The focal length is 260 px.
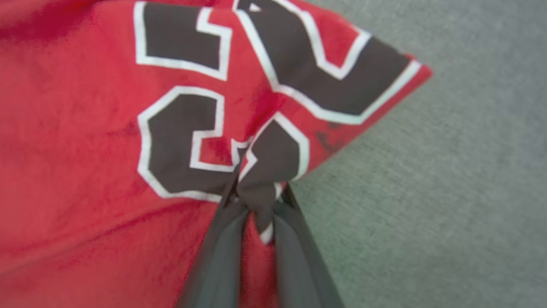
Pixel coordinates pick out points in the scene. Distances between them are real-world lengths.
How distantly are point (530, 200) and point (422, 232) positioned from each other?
0.050 m

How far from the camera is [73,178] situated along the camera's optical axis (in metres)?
0.094

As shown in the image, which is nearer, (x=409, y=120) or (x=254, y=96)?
(x=254, y=96)

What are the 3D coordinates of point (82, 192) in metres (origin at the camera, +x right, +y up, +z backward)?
(-0.074, -0.015, -0.095)

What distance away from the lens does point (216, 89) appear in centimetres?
8.9

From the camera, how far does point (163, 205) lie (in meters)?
0.094

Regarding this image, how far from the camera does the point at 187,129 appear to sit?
0.303 feet

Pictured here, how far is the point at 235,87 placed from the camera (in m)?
0.088

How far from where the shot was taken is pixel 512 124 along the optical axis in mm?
113

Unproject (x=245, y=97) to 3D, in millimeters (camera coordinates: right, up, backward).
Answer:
(-9, 19, -88)

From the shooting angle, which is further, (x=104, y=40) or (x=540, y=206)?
(x=540, y=206)

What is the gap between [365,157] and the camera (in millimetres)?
109

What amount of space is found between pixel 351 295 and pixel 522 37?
133 mm

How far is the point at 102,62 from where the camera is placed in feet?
0.302

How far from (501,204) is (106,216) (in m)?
0.163

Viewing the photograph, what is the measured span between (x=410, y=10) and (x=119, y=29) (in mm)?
113

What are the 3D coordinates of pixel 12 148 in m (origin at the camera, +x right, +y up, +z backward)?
(-0.103, 0.002, -0.092)

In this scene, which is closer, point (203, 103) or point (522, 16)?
point (203, 103)

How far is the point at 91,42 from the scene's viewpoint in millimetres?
91

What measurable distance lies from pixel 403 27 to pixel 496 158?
6.8 cm
